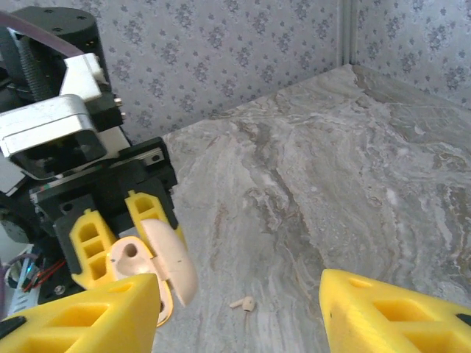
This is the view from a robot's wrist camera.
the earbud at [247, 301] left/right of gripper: right
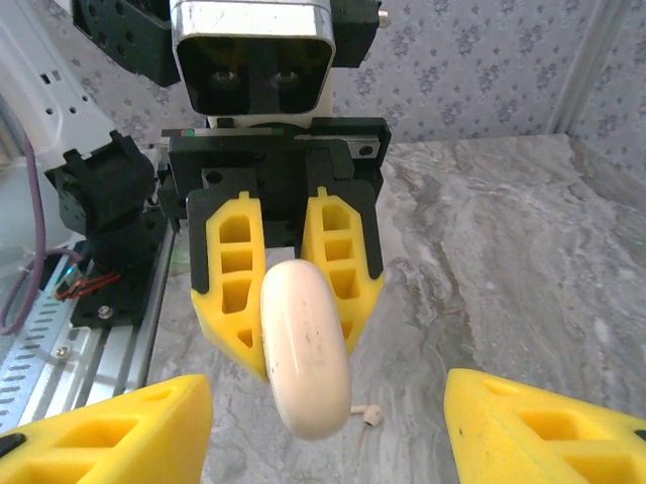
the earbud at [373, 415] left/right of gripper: right
